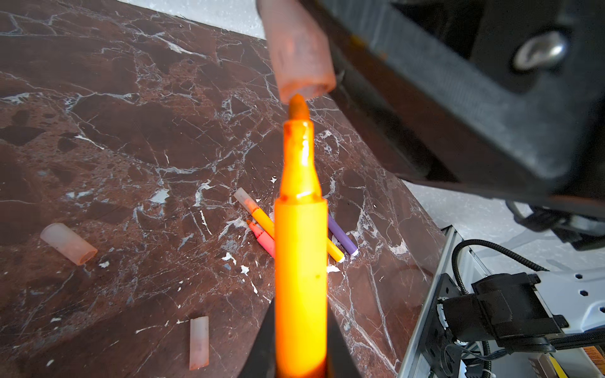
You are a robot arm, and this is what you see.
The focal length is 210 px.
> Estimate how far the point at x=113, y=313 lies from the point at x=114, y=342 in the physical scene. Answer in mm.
About 20 mm.
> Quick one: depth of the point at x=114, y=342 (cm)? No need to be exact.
About 17 cm.
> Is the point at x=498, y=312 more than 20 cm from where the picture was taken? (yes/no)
Yes.
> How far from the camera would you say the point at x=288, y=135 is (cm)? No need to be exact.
About 6 cm.
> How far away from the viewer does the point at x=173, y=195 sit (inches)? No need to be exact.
About 10 in.
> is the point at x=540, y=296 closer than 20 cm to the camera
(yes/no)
No.
